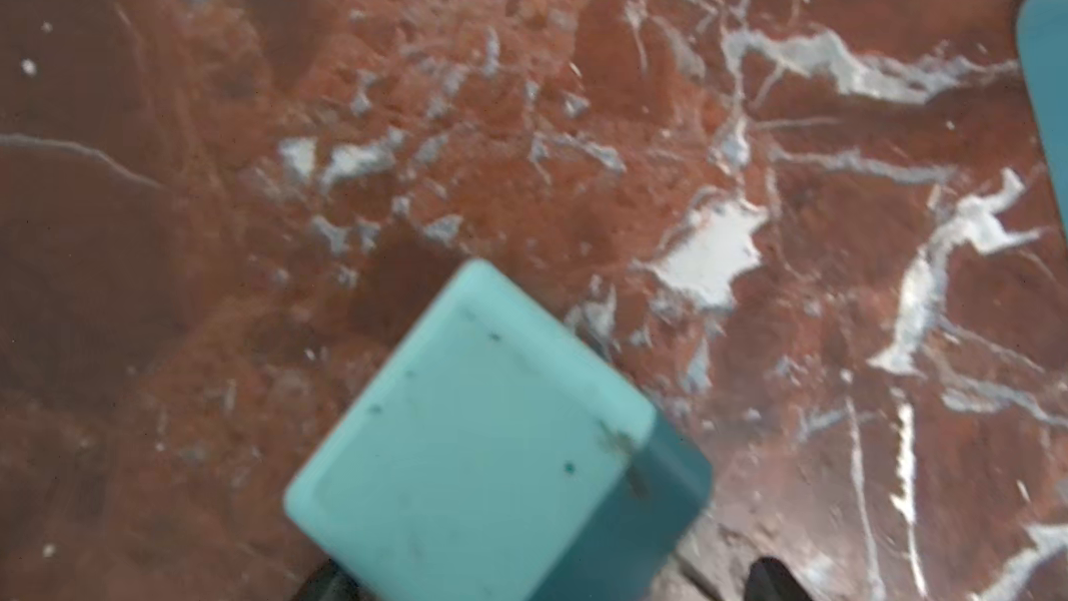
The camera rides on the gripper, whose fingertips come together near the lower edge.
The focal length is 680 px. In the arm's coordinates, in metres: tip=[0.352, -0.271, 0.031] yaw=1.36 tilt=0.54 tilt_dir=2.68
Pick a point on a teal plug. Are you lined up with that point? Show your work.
Teal plug: pixel (495, 482)
Spot straight below the gripper: (552, 595)
Gap right in the picture ≈ -0.008 m
Gap up in the picture ≈ 0.018 m
Picture right, in the arm's axes = (cos(yaw), sin(yaw)) = (cos(1.36), sin(1.36)) = (0.209, 0.978)
Picture up, in the arm's axes = (-sin(yaw), cos(yaw)) = (-0.978, 0.209)
Move = gap right × picture right + gap up × picture up = -0.008 × (0.209, 0.978) + 0.018 × (-0.978, 0.209) = (-0.019, -0.004) m
New position = tip + move = (0.352, -0.271) + (-0.019, -0.004) = (0.333, -0.275) m
Length of the move = √((-0.019)² + (-0.004)²) = 0.019 m
Lined up (within 0.02 m)? 0.019 < 0.02, so yes
